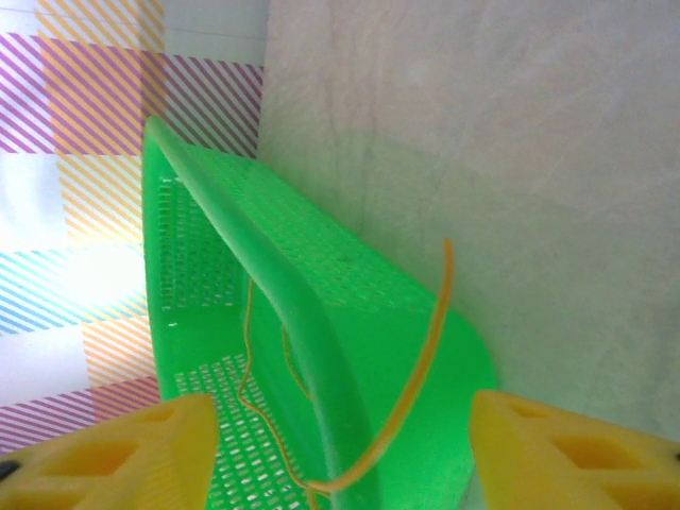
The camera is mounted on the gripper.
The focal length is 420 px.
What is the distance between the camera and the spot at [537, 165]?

15.1 cm

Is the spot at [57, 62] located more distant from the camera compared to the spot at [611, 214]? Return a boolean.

True

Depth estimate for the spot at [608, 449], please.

6.8 cm

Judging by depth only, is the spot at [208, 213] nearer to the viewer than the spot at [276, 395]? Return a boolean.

True

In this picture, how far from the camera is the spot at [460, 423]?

15.3 cm

